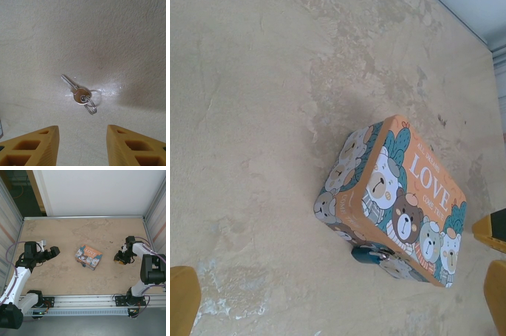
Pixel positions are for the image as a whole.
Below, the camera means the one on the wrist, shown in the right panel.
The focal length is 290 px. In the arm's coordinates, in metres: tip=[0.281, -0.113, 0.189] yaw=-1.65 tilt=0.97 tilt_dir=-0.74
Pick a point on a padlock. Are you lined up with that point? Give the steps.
Padlock: pixel (363, 254)
Spot straight below the gripper: (186, 257)
Offset right in the picture ≈ 0.179 m
Offset up in the picture ≈ 0.001 m
Picture right, in the arm's axes = (cos(yaw), sin(yaw)) = (cos(-1.65), sin(-1.65)) = (-0.079, -0.997)
Picture up, in the arm's axes = (-sin(yaw), cos(yaw)) = (0.997, -0.079)
Move = offset right × picture right + offset up × picture up = 0.179 × (-0.079, -0.997) + 0.001 × (0.997, -0.079) = (-0.013, -0.179) m
Goal = tip + move = (0.281, -0.113) + (-0.013, -0.179) = (0.268, -0.292) m
Length of the move = √((-0.013)² + (-0.179)²) = 0.179 m
Lined up (within 0.02 m)? 0.179 ≥ 0.02, so no
